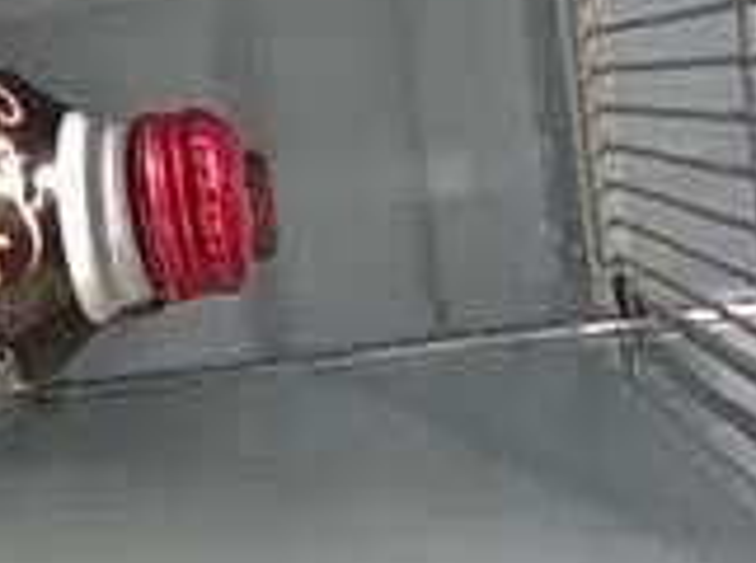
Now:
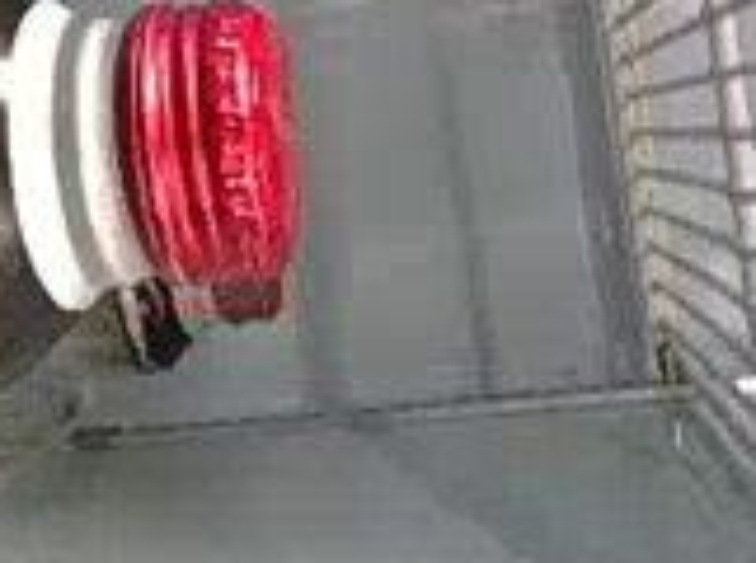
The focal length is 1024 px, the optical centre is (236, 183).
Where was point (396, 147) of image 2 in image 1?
[351, 85]
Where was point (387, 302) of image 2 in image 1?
[340, 242]
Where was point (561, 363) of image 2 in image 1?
[510, 300]
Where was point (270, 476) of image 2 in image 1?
[243, 419]
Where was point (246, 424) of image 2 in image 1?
[200, 369]
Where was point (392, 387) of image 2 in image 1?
[343, 327]
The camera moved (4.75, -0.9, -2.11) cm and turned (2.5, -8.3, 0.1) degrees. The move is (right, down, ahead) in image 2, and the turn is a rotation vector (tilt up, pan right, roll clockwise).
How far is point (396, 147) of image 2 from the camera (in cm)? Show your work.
Match in image 1: (351, 85)
Lens distortion: small
Corrected for the turn = (351, 85) rotated by (-2.5, 8.3, -0.1) degrees = (504, 128)
Parallax in x = 504 - 396 = 108 px
Pixels from centre = 504 - 236 = 268 px
Depth = (focal length × move right - pixels from centre × move ahead) / parallax = (1024 × 4.75 - 268 × (-2.11)) / 108 = (4864 - (-565.48)) / 108 = 5429.48 / 108 = 50.3 cm
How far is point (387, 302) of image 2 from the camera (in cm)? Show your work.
Match in image 1: (340, 242)
Lens distortion: small
Corrected for the turn = (340, 242) rotated by (-2.5, 8.3, -0.1) degrees = (494, 289)
Parallax in x = 494 - 387 = 107 px
Pixels from centre = 494 - 236 = 258 px
Depth = (focal length × move right - pixels from centre × move ahead) / parallax = (1024 × 4.75 - 258 × (-2.11)) / 107 = (4864 - (-544.38)) / 107 = 5408.38 / 107 = 50.5 cm
